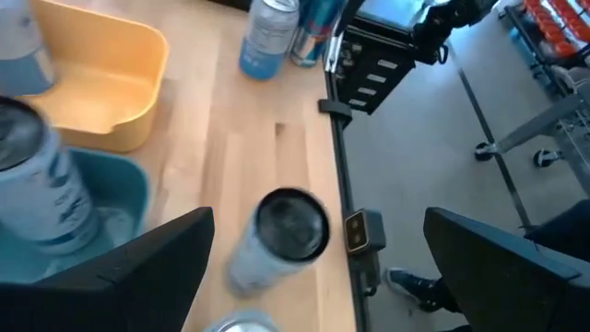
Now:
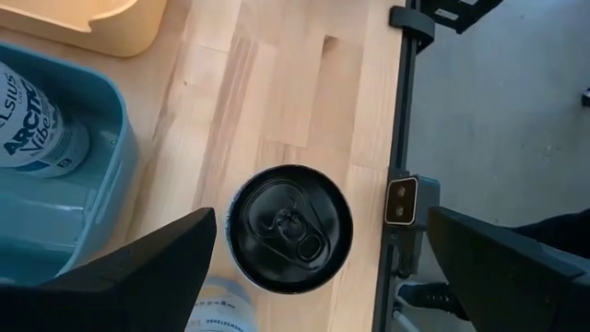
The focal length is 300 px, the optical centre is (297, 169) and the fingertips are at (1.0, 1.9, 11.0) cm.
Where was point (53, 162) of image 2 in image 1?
[77, 235]
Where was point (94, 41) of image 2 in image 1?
[107, 141]
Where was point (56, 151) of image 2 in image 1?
[83, 225]
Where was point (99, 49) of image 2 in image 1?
[109, 147]
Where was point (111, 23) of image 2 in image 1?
[129, 125]
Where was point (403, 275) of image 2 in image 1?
[372, 292]
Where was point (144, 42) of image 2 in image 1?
[142, 139]
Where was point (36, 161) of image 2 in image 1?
[68, 233]
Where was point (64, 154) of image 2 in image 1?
[85, 228]
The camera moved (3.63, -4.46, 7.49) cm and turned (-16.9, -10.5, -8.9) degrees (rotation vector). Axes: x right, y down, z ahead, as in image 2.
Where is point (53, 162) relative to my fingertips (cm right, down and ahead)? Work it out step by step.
In image 1: (77, 235)
Lens distortion: small
Corrected for the turn = (77, 235) rotated by (16.9, 10.5, 8.9) degrees = (153, 116)
Disparity in x = 153 - 53 = 100 px
Pixels from centre = 153 - 297 = -144 px
Depth = (focal length * move right - pixels from centre * move ahead) / disparity = (300 * 3.63 - (-144) * 7.49) / 100 = (1089 - (-1078.56)) / 100 = 2167.56 / 100 = 21.7 cm
Right of the camera ≈ -18.0 cm
Down from the camera ≈ -0.5 cm
Offset = (right, down, depth) - fingertips = (-18.0, -0.5, 21.7) - (1.0, 1.9, 11.0) = (-19.0, -2.4, 10.7) cm
Would closing now pinch that exact spot? no
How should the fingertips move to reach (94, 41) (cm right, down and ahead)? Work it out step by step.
In image 1: (107, 141)
Lens distortion: small
Corrected for the turn = (107, 141) rotated by (16.9, 10.5, 8.9) degrees = (178, 28)
Disparity in x = 178 - 94 = 84 px
Pixels from centre = 178 - 297 = -119 px
Depth = (focal length * move right - pixels from centre * move ahead) / disparity = (300 * 3.63 - (-119) * 7.49) / 84 = (1089 - (-891.31)) / 84 = 1980.31 / 84 = 23.6 cm
Right of the camera ≈ -16.2 cm
Down from the camera ≈ -10.2 cm
Offset = (right, down, depth) - fingertips = (-16.2, -10.2, 23.6) - (1.0, 1.9, 11.0) = (-17.2, -12.1, 12.6) cm
Would closing now pinch that exact spot? no
